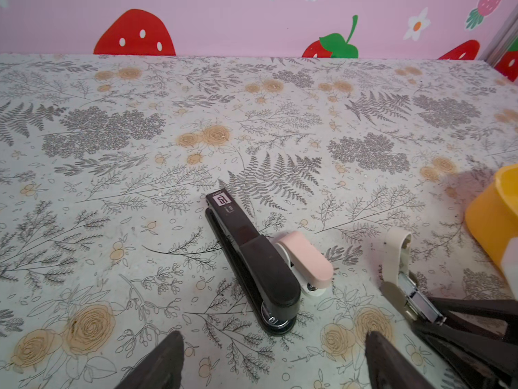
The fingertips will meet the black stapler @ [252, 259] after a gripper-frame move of 2 cm left, 3 cm down and 9 cm forward.
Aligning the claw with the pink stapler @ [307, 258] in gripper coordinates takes 3 cm right and 5 cm down.
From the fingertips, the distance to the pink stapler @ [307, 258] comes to 13 cm.
